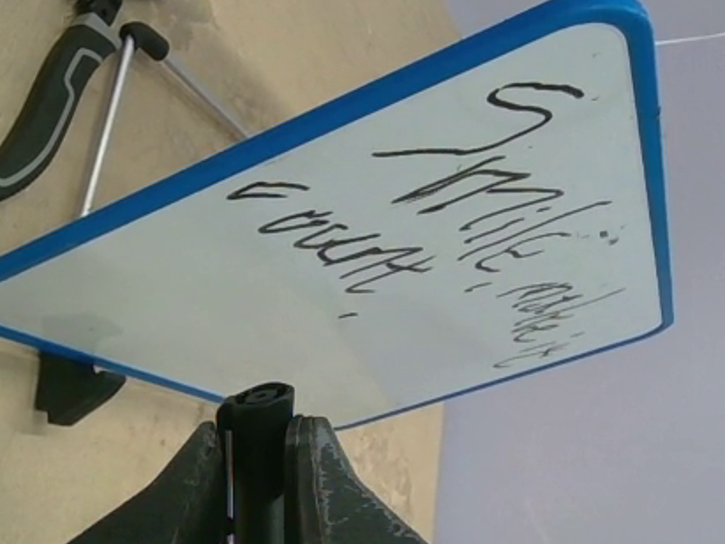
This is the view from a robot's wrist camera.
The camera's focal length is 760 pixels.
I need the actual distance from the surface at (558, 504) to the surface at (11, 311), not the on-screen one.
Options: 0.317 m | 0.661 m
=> 0.661 m
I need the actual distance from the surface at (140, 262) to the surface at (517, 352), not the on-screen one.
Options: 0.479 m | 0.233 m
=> 0.233 m
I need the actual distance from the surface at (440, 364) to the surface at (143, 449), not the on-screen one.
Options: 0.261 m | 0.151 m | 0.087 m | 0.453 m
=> 0.151 m
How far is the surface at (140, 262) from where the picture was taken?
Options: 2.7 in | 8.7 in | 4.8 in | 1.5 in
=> 8.7 in
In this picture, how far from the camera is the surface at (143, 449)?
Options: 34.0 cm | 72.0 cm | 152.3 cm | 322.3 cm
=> 34.0 cm
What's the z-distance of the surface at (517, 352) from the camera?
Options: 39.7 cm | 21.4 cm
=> 39.7 cm
